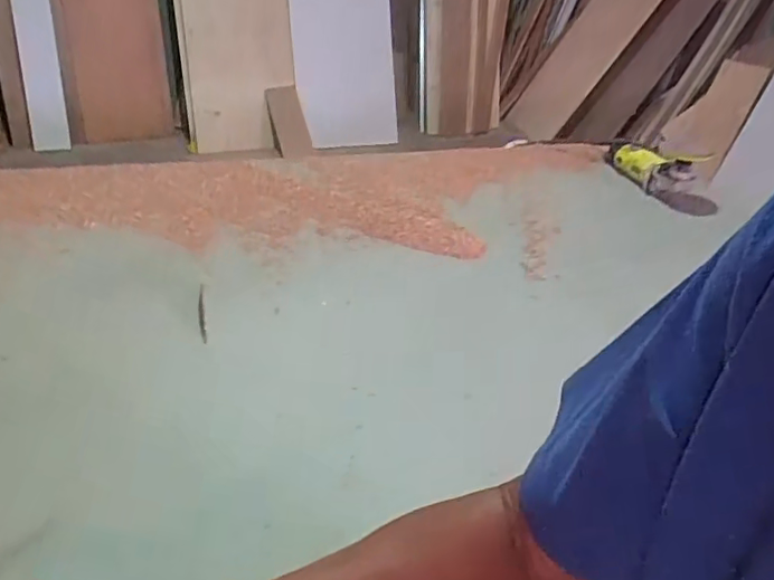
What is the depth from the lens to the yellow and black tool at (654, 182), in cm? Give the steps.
Edges: (609, 145), (717, 211)
True size across the line of sight ≈ 26.7 cm
Size in pixels = √((717 − 609)² + (211 − 145)²) = 127 px
Focal length ≈ 630 px
Depth = focal length × true size ÷ size in pixels = 630 × 26.7 ÷ 127 = 132.4 cm
